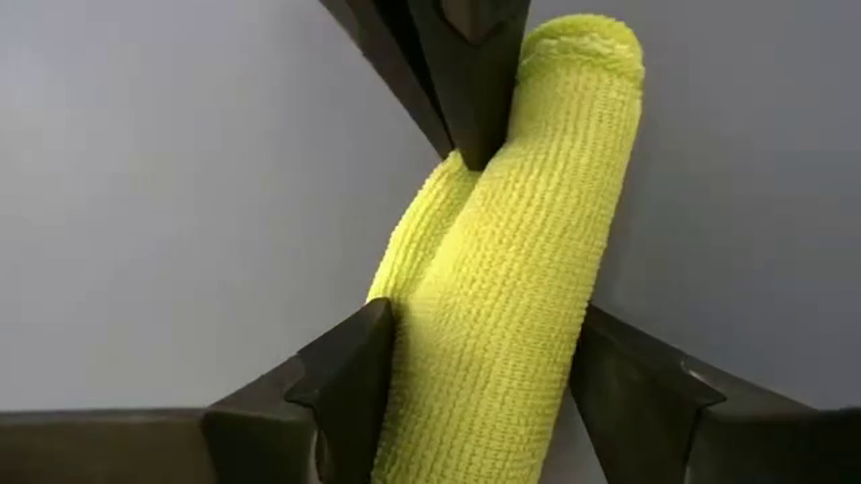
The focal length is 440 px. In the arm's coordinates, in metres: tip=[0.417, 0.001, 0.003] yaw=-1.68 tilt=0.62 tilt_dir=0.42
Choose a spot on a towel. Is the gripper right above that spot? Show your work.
Towel: at (518, 256)
Going straight down, the gripper lands at: (474, 322)
Gap right in the image: about 0.016 m
Gap up in the image: about 0.013 m
Image right, in the arm's axes = (cos(yaw), sin(yaw)) = (cos(-1.68), sin(-1.68)) = (-0.109, -0.994)
Image up, in the arm's axes = (-sin(yaw), cos(yaw)) = (0.994, -0.109)
Move = gap right * image right + gap up * image up = 0.016 * (-0.109, -0.994) + 0.013 * (0.994, -0.109) = (0.011, -0.017) m
Target = tip + move = (0.417, 0.001) + (0.011, -0.017) = (0.428, -0.016) m
Distance to move = sqrt(0.011^2 + (-0.017)^2) = 0.02025 m
Lined up (within 0.02 m)? 0.02025 >= 0.02, so no
